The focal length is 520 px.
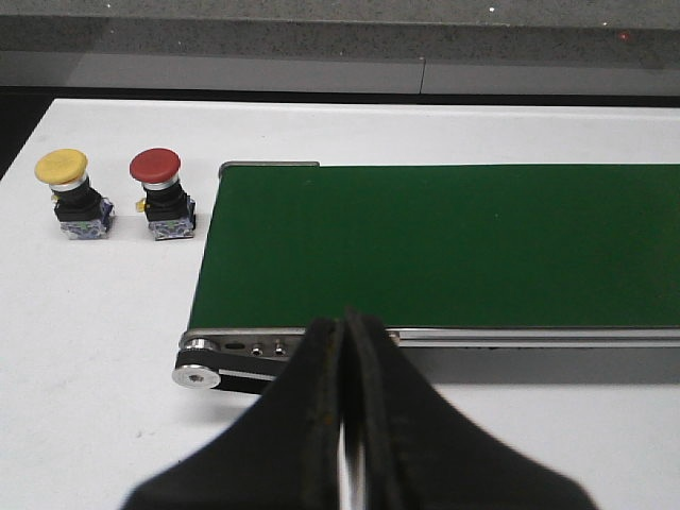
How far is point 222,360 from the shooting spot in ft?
1.004

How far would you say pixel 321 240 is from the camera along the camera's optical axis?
0.366m

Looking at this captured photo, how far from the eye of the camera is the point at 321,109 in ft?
1.927

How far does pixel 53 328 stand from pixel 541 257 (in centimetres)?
35.7

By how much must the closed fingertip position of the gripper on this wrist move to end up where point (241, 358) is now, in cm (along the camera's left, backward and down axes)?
(5.8, -19.5, 4.1)

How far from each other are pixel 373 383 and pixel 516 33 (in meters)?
0.528

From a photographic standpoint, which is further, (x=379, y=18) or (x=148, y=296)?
(x=379, y=18)

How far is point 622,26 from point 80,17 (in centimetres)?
53.8

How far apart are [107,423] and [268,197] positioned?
188 mm

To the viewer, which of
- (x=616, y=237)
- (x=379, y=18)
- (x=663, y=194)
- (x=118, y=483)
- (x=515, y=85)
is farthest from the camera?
(x=515, y=85)

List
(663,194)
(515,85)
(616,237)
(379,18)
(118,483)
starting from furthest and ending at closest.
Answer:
(515,85), (379,18), (663,194), (616,237), (118,483)

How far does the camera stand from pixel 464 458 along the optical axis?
2.37 inches

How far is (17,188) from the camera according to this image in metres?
0.498

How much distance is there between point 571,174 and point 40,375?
419 mm

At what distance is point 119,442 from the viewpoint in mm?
341

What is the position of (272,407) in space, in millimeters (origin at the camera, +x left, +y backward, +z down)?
(10, -74, 24)

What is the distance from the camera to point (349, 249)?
36.2 cm

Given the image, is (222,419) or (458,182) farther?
(458,182)

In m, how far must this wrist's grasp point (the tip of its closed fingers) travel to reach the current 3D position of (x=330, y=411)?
0.043

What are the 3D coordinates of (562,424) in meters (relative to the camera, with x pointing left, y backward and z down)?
(-0.148, -0.352, 0.127)

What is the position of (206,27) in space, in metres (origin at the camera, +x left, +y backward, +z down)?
(0.135, -0.530, -0.207)

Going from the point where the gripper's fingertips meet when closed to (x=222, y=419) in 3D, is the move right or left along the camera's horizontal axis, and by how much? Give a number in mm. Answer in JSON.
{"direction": "left", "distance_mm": 79}

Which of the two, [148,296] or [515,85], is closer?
[148,296]

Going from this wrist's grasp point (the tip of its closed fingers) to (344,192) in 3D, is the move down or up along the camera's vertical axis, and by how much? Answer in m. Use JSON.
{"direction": "up", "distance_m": 0.064}

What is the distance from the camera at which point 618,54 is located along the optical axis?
1.789 ft

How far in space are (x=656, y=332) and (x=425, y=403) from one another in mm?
307

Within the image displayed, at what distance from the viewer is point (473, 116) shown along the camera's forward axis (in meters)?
0.583
